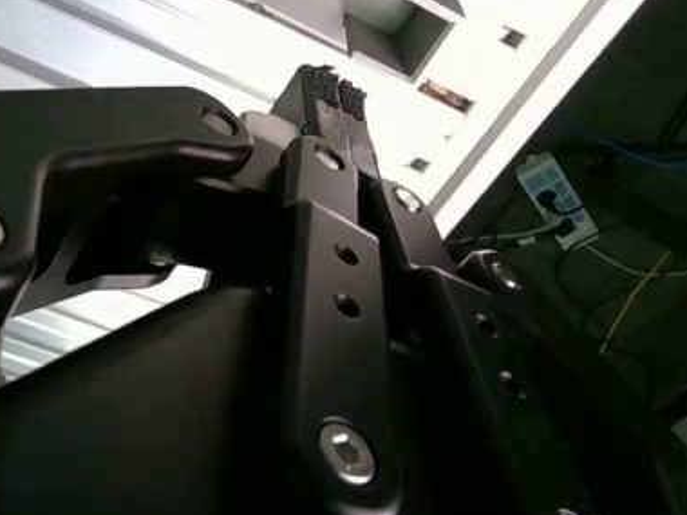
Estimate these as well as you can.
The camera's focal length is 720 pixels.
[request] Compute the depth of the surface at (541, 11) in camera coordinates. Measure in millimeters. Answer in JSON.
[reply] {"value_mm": 340}
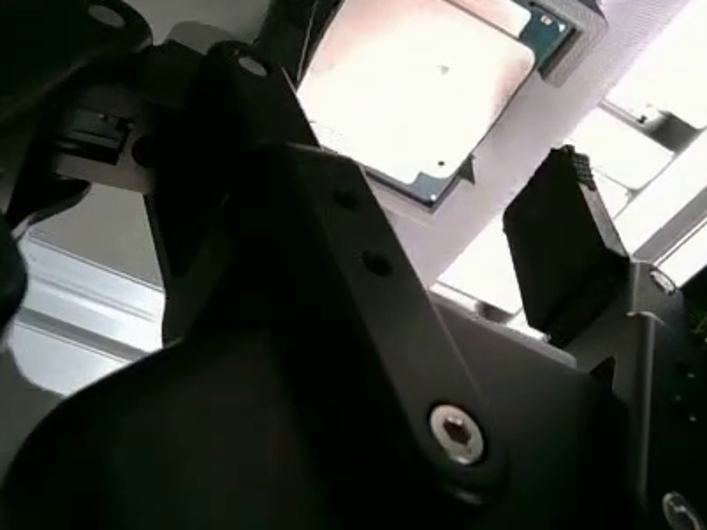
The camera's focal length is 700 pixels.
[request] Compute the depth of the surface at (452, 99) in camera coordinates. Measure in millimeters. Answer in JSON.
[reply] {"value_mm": 149}
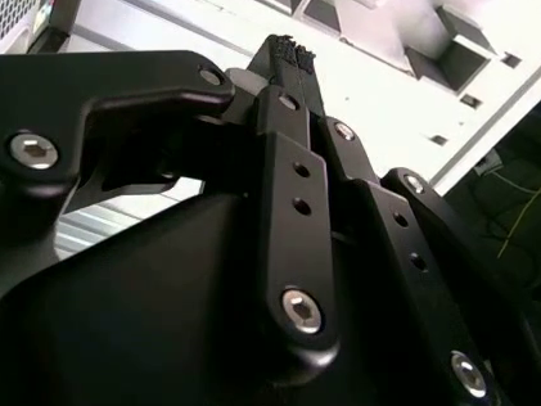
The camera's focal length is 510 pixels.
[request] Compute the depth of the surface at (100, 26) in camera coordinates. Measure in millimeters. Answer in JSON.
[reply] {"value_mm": 341}
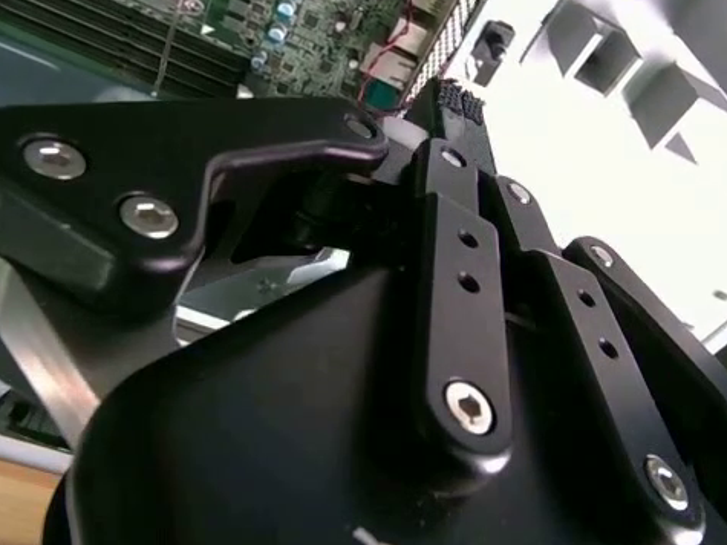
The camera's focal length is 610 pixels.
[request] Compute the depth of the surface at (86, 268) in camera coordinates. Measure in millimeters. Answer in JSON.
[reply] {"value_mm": 72}
